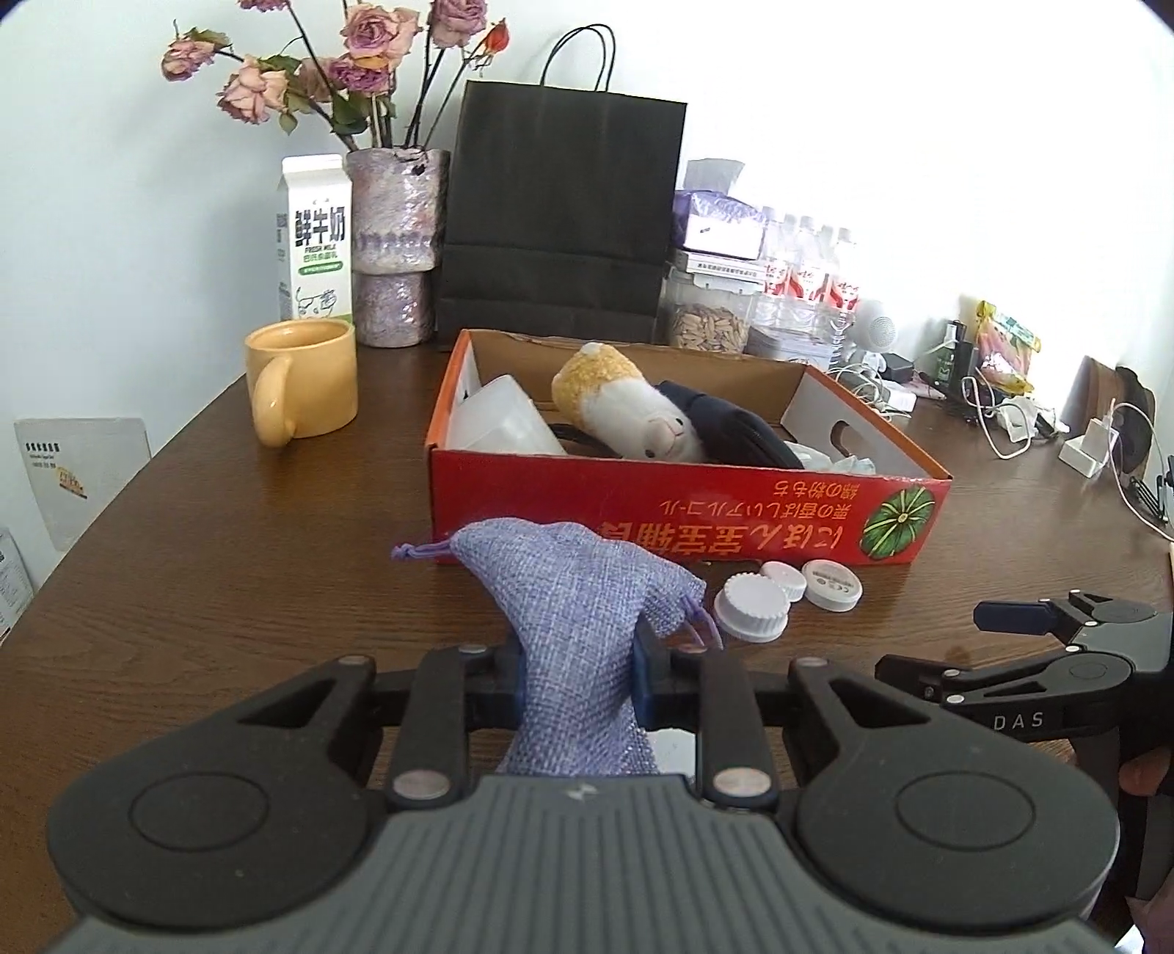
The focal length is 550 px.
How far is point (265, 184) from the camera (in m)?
0.571
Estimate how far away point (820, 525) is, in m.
0.305
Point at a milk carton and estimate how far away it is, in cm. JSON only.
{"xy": [315, 187], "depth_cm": 45.6}
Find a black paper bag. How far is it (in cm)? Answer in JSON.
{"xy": [560, 180], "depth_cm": 53.8}
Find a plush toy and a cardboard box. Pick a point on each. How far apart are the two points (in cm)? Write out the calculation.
Plush toy: pixel (601, 392), depth ~ 35.1 cm
Cardboard box: pixel (682, 511), depth ~ 28.5 cm
Offset across the image ~ 8.5 cm
Depth offset = 35.1 - 28.5 = 6.6 cm
Total distance = sqrt(offset across the image**2 + depth offset**2) = sqrt(8.5**2 + 6.6**2) = 10.8 cm
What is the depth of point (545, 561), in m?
0.136
